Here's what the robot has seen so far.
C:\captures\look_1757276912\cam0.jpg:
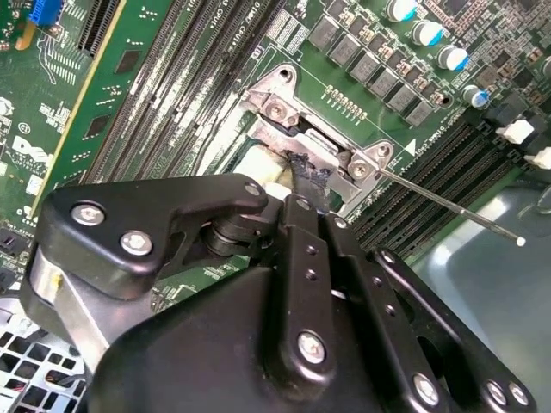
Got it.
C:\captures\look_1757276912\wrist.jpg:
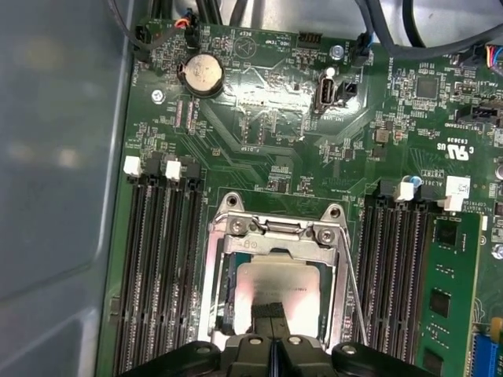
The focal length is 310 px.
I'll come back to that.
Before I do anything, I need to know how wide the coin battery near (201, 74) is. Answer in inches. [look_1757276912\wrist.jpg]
0.9 in.
